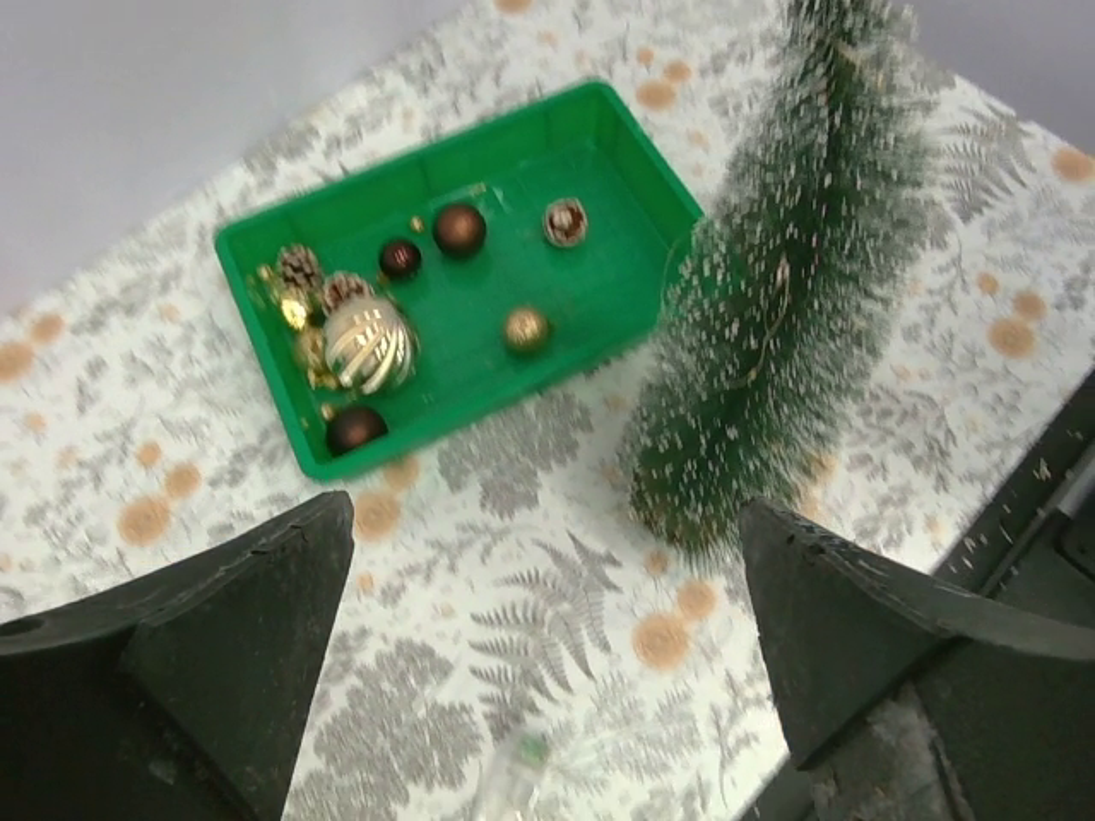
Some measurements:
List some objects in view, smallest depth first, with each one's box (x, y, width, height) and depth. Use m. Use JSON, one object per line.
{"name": "green artificial Christmas tree", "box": [623, 0, 308, 561], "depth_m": 0.279}
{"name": "brown ornament ball", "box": [325, 405, 63, 52], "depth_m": 0.500}
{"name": "small gold ball", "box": [294, 327, 33, 46], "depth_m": 0.535}
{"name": "small gold ball", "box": [503, 306, 50, 48], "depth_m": 0.539}
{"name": "pine cone", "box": [320, 272, 53, 43], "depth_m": 0.545}
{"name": "small gold ball", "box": [279, 289, 32, 43], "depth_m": 0.551}
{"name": "pine cone", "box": [279, 245, 44, 46], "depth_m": 0.560}
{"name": "brown ornament ball", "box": [378, 238, 45, 44], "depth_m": 0.567}
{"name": "brown ornament ball", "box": [433, 204, 55, 56], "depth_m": 0.568}
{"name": "green plastic tray", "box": [216, 82, 485, 399], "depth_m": 0.618}

